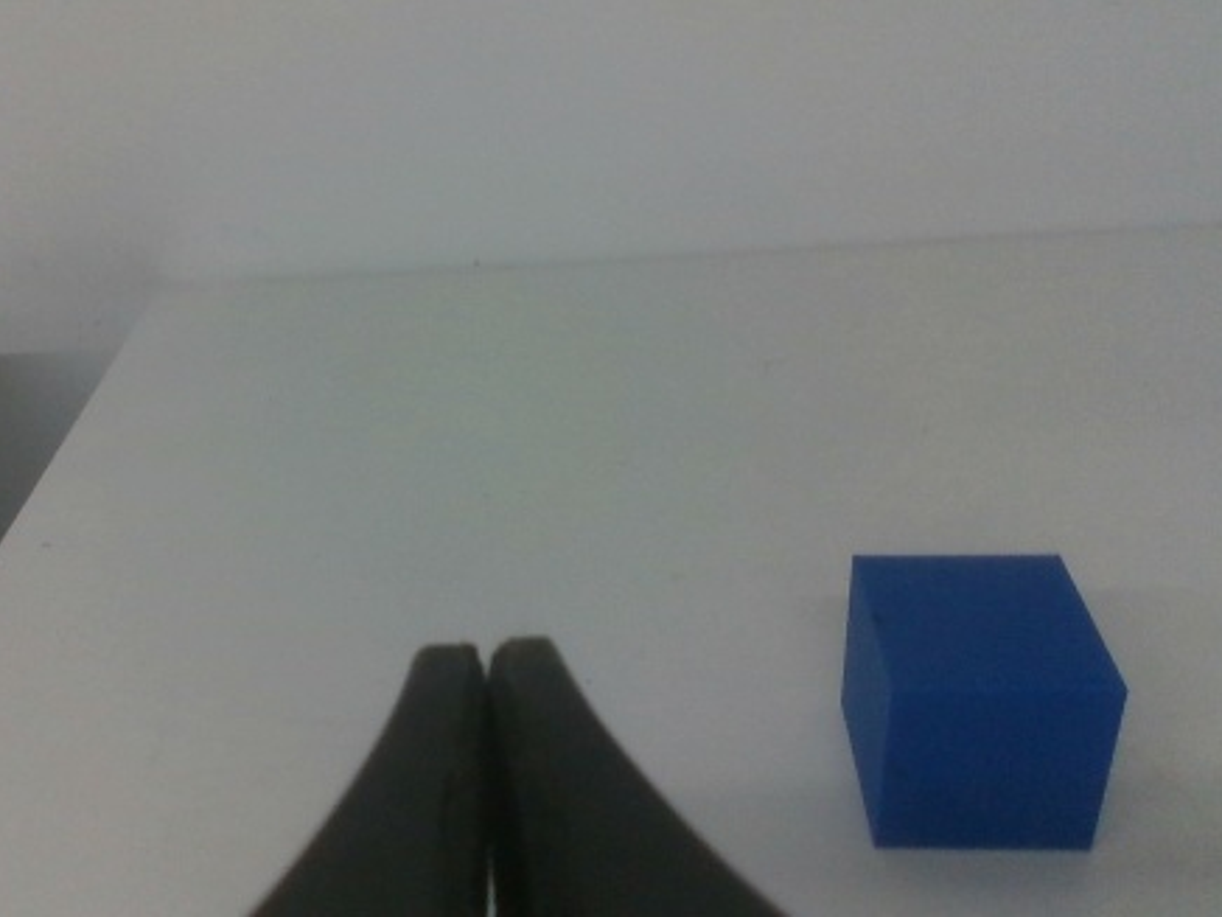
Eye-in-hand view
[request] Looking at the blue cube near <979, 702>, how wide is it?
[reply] roughly 6.8 centimeters
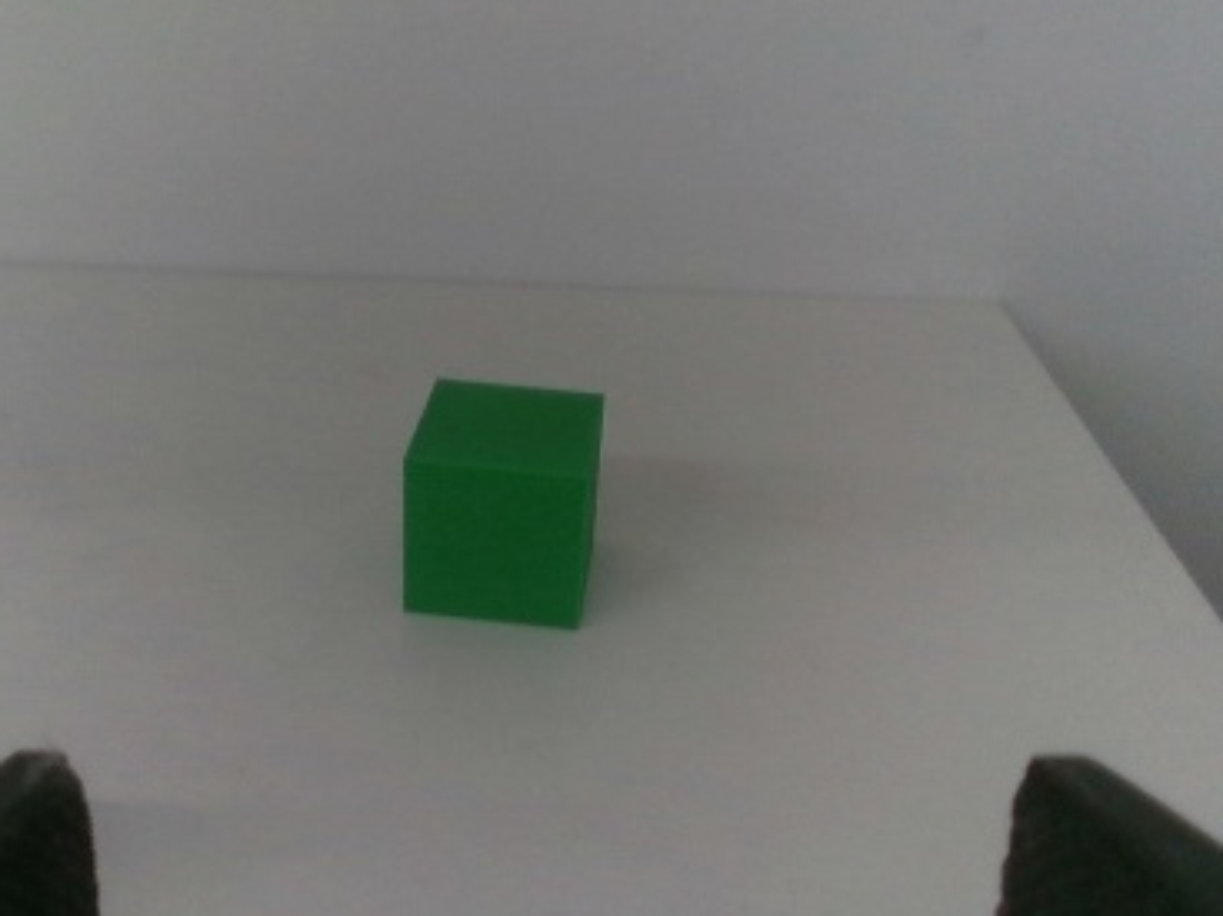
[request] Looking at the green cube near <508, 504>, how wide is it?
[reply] roughly 5.2 centimeters
